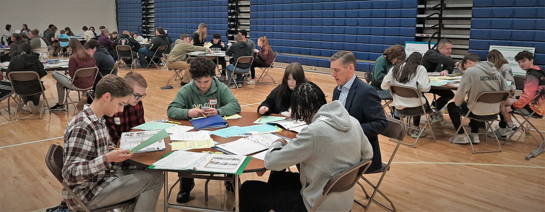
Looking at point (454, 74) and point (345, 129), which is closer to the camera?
point (345, 129)

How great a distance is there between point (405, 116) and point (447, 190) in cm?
178

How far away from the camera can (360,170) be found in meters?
2.09

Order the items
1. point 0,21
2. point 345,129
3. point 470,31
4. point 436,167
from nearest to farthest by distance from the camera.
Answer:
point 345,129 < point 436,167 < point 470,31 < point 0,21

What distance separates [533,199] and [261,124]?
7.75 ft

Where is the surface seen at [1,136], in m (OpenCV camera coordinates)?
(-3.53, 0.39, 5.09)

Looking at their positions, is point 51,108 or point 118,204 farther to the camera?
point 51,108

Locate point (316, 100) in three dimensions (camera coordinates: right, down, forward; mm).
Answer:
(238, -28, 2137)

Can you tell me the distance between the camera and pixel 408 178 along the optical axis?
12.2ft

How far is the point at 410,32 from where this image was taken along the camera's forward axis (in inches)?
357

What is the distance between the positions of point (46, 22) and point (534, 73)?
18.5 meters

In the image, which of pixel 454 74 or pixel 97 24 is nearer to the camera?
pixel 454 74

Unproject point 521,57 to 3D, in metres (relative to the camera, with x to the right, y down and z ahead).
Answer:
(3.05, -0.60, 4.80)

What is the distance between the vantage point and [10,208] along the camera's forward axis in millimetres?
3111

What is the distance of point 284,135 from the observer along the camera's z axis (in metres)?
2.69

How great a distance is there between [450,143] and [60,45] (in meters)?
13.6

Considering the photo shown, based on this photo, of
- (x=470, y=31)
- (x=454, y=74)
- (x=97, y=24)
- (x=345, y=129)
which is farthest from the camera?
(x=97, y=24)

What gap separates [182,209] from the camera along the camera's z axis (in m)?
3.11

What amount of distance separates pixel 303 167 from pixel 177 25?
15550mm

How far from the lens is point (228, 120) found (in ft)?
10.3

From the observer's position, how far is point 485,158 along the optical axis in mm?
4250

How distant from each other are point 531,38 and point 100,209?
315 inches

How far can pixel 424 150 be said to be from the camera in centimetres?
454
